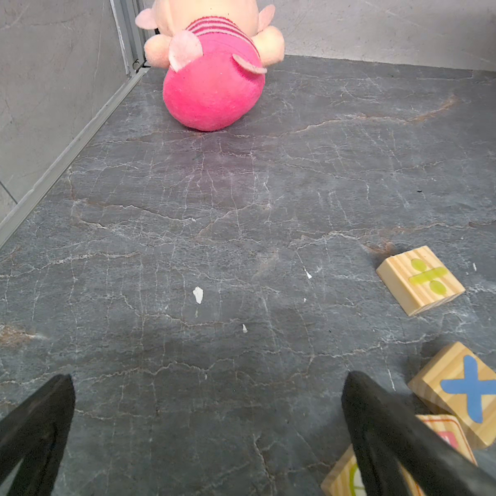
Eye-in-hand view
Prompt: How far must I translate sideways so my jaws align with the block at 422,284? A rough figure will do.
Response: right 120 mm

Prompt: How far forward until the jaws are level with the block at 422,284? A rough figure will do.
Response: around 65 mm

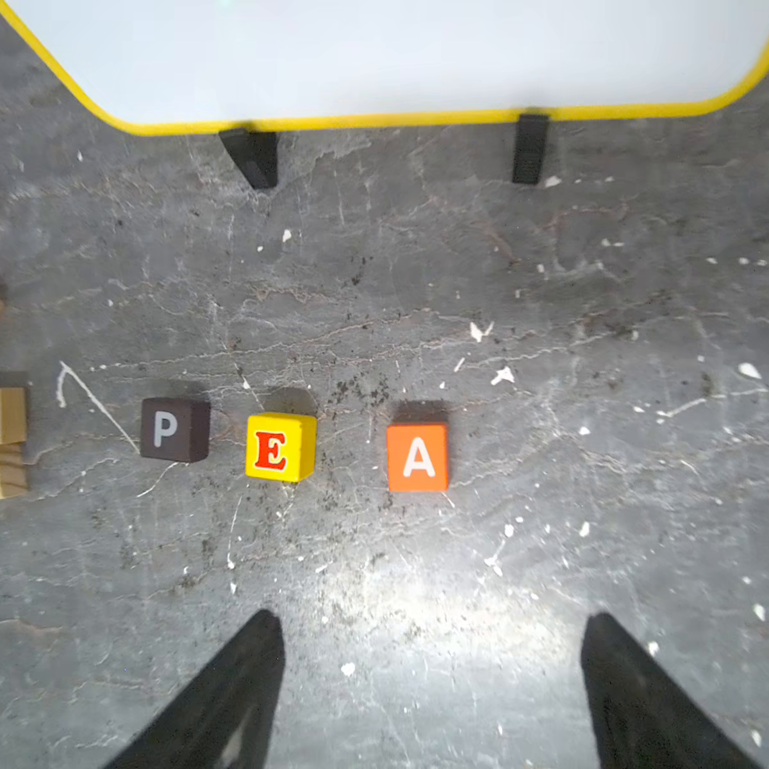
Prompt: How far must I translate sideways so my jaws align with the whiteboard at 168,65? A rough figure will do.
Response: left 118 mm

Prompt: How far forward until the jaws are level with the red letter at 271,460? A rough figure will do.
Response: around 112 mm

